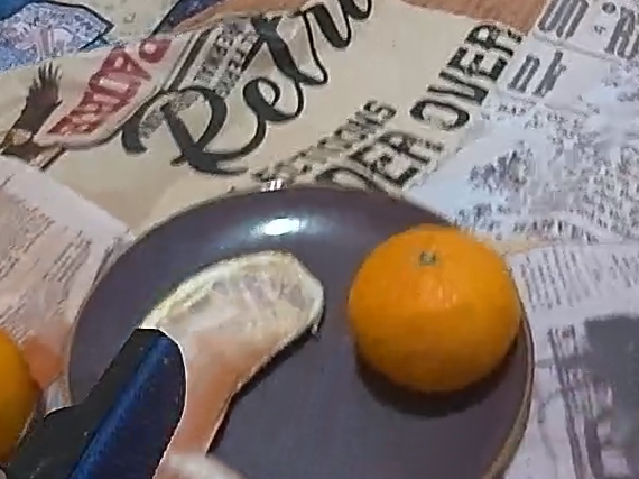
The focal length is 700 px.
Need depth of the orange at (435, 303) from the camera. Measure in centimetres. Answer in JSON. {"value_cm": 24.8}
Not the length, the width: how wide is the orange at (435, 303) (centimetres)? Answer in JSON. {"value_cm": 6.5}
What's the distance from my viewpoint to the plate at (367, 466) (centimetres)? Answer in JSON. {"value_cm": 24.4}
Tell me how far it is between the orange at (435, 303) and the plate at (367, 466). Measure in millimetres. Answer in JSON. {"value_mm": 68}
